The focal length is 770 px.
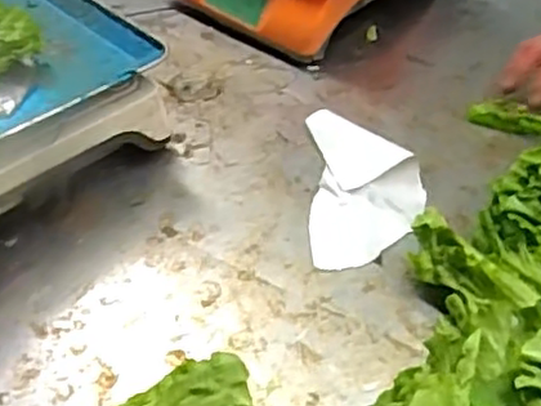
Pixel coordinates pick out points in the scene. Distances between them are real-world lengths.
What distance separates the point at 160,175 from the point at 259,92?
0.524ft

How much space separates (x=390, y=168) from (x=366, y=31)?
239 millimetres

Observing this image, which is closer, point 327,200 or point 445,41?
point 327,200

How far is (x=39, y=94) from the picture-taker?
624mm

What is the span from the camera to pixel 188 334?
582mm

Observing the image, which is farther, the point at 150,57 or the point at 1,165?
the point at 150,57

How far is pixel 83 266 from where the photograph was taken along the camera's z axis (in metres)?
0.624

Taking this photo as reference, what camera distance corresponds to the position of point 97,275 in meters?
0.616

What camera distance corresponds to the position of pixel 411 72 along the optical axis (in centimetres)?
85.1

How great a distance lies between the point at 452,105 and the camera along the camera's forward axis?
2.629 ft

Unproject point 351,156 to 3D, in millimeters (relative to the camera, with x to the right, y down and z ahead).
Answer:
(74, -43, 722)

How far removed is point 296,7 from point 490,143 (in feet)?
0.795

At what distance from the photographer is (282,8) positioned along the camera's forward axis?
32.21 inches

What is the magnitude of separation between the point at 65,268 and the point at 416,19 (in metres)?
0.546

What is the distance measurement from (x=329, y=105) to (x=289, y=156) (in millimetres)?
91

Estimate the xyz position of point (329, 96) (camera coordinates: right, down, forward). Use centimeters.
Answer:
(6.0, -11.1, 79.7)

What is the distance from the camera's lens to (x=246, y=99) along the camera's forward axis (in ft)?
2.582

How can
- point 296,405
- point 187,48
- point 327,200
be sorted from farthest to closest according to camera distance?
point 187,48 > point 327,200 > point 296,405

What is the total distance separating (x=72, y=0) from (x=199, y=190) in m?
0.224

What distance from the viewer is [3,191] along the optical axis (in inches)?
22.94

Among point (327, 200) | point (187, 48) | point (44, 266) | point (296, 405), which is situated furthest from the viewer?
point (187, 48)

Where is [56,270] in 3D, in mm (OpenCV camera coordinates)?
(-173, 54, 619)

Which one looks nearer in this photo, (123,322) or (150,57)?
(123,322)
